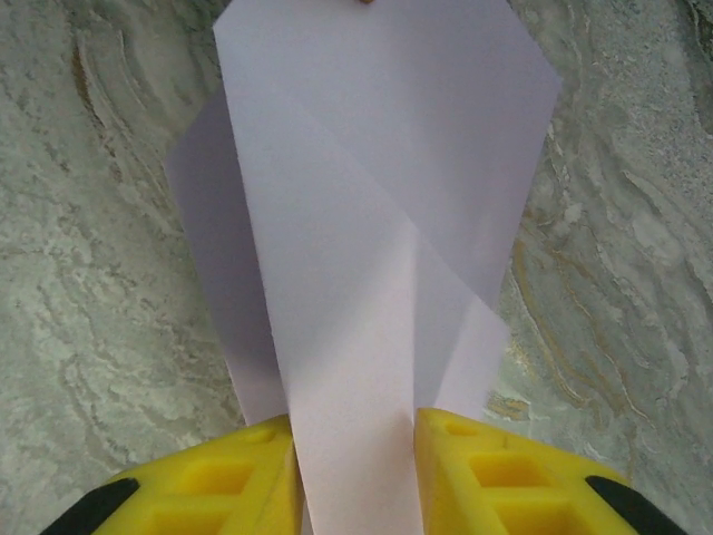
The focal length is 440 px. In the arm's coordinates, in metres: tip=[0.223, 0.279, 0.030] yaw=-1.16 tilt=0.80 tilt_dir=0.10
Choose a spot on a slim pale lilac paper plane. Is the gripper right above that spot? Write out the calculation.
Slim pale lilac paper plane: pixel (384, 123)
Where the gripper would land: (362, 432)
Gap right in the image ≈ 0.009 m
Gap up in the image ≈ 0.081 m
Image right, in the arm's axes = (cos(yaw), sin(yaw)) = (cos(-1.16), sin(-1.16)) = (0.399, -0.917)
Image up, in the arm's axes = (-sin(yaw), cos(yaw)) = (0.917, 0.399)
Move = gap right × image right + gap up × image up = 0.009 × (0.399, -0.917) + 0.081 × (0.917, 0.399) = (0.078, 0.024) m
Target = tip + move = (0.223, 0.279) + (0.078, 0.024) = (0.301, 0.303) m
Length of the move = √(0.078² + 0.024²) = 0.082 m
Lined up (within 0.02 m)? 0.082 ≥ 0.02, so no
